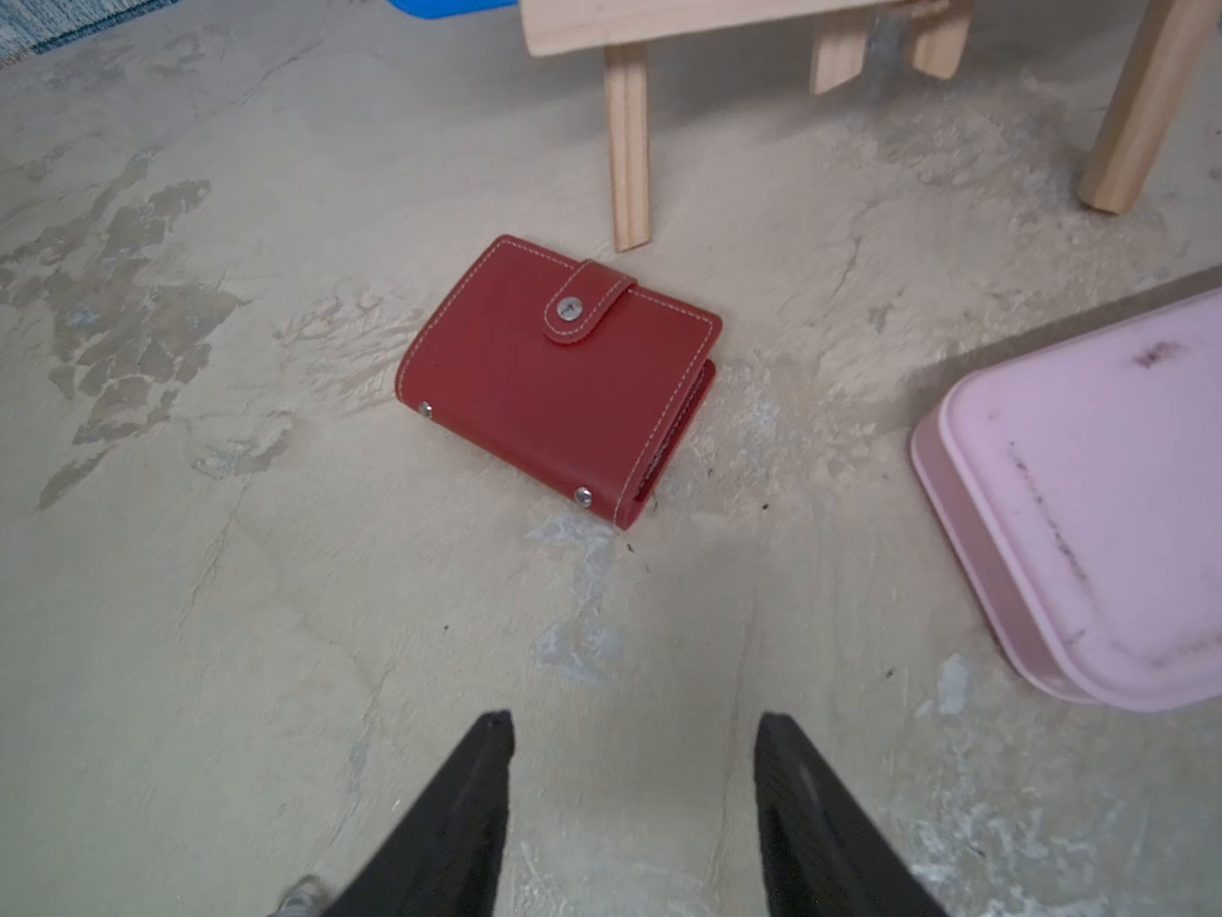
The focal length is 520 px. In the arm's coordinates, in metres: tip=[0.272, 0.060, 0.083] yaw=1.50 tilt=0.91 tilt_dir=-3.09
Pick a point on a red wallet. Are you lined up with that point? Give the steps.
Red wallet: at (557, 361)
Where the gripper would land if it went straight down: (671, 732)
Gap right in the picture: about -0.037 m
Gap up in the picture: about 0.115 m
Picture right, in the arm's axes = (cos(yaw), sin(yaw)) = (cos(1.50), sin(1.50)) = (0.071, 0.997)
Picture up, in the arm's axes = (-sin(yaw), cos(yaw)) = (-0.997, 0.071)
Move = gap right * picture right + gap up * picture up = -0.037 * (0.071, 0.997) + 0.115 * (-0.997, 0.071) = (-0.117, -0.029) m
Target = tip + move = (0.272, 0.060) + (-0.117, -0.029) = (0.155, 0.031) m
Length of the move = sqrt((-0.117)^2 + (-0.029)^2) = 0.121 m
Lined up (within 0.02 m)? 0.121 >= 0.02, so no
